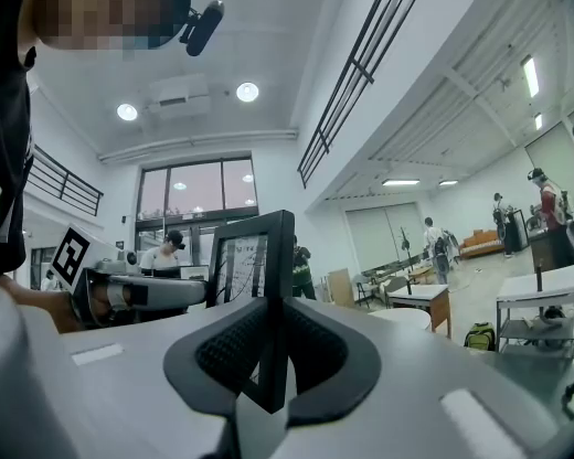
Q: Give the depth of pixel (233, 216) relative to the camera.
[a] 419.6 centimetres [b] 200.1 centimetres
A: a
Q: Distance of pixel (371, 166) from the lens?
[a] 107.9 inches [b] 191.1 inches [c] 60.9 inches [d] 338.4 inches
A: a
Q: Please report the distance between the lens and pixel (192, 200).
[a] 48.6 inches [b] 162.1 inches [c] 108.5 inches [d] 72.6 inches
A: b
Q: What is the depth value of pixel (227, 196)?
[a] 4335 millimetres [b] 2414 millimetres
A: a
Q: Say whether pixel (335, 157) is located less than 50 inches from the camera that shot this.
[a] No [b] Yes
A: a
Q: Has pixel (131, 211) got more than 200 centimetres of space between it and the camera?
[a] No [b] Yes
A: b
